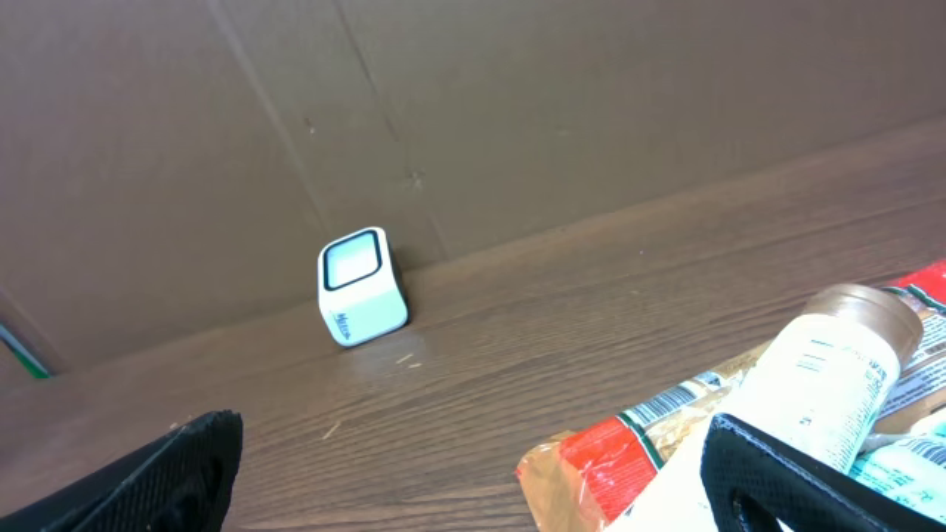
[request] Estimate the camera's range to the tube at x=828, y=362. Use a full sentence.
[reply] Measured from the camera, the tube at x=828, y=362 is 22.2 centimetres away.
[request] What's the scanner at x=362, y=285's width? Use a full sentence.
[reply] Side to side, the width of the scanner at x=362, y=285 is about 9.6 centimetres.
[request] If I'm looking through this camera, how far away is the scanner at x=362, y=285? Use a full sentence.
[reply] From the lens, the scanner at x=362, y=285 is about 53.0 centimetres away.
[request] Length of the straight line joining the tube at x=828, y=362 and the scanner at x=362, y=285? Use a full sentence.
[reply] The tube at x=828, y=362 and the scanner at x=362, y=285 sit about 42.0 centimetres from each other.
